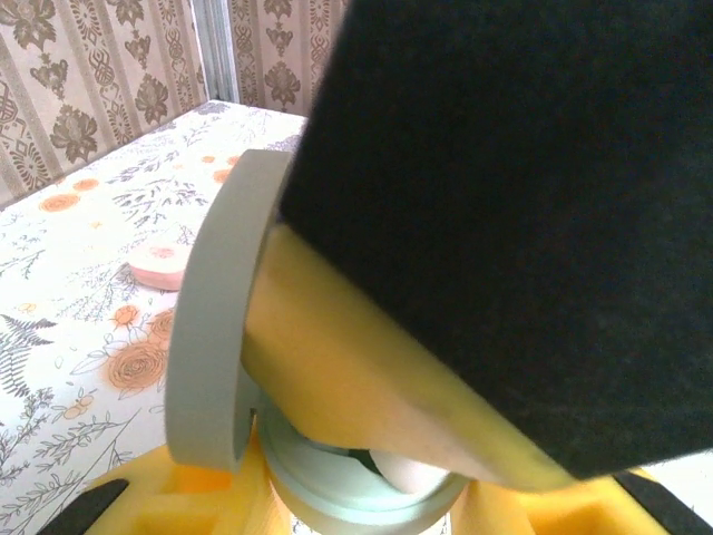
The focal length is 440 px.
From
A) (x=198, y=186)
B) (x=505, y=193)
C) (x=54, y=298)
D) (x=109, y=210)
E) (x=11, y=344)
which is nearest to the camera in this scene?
(x=505, y=193)

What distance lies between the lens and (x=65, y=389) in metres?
0.296

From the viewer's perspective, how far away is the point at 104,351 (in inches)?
12.69

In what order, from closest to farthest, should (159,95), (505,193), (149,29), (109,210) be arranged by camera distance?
(505,193) → (109,210) → (149,29) → (159,95)

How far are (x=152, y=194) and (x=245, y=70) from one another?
1.217 feet

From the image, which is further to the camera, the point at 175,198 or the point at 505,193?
the point at 175,198

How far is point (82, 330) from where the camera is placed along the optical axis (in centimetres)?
33.6

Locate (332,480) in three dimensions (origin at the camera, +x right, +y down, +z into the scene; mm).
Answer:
(-4, 31, 62)

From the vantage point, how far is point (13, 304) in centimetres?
35.3

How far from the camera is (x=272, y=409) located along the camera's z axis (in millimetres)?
69

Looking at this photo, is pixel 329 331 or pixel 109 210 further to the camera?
pixel 109 210

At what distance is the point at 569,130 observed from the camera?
0.027 meters

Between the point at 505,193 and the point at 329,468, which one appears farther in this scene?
the point at 329,468

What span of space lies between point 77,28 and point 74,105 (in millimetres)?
89

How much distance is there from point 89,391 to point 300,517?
293 mm

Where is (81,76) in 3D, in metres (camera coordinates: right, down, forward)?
(-0.350, -0.241, 0.540)

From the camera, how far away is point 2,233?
42.3cm

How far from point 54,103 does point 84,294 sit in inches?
11.72

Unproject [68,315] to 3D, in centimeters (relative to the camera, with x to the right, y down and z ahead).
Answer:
(-23.5, 3.9, 34.7)

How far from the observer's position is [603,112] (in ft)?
0.087

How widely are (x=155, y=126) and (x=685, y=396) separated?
2.510 feet

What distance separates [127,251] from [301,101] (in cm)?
44.7

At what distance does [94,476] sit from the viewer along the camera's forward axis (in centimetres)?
25.4
